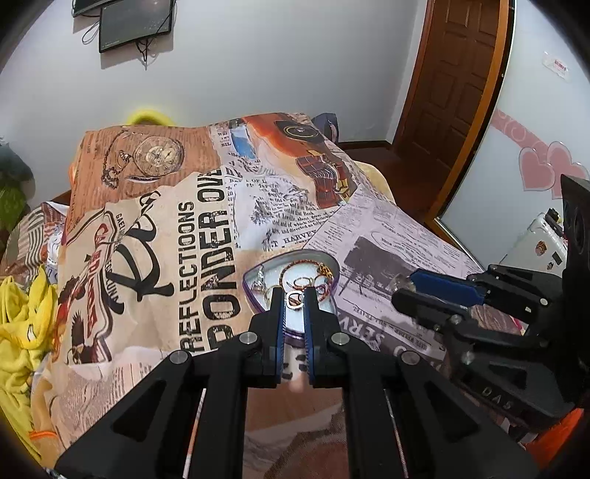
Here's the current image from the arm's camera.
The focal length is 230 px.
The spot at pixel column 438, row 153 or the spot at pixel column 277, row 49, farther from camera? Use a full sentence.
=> Looking at the spot at pixel column 438, row 153 and the spot at pixel column 277, row 49, the one further back is the spot at pixel column 438, row 153.
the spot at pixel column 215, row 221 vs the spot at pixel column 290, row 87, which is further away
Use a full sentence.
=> Given the spot at pixel column 215, row 221 and the spot at pixel column 290, row 87, the farther one from the lens is the spot at pixel column 290, row 87.
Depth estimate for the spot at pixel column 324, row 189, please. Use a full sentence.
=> The distance between the lens and the spot at pixel column 324, row 189 is 405 mm.
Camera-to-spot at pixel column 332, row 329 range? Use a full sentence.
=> The spot at pixel column 332, row 329 lies at roughly 88 mm from the camera.
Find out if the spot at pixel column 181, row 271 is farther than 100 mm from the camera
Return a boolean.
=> True
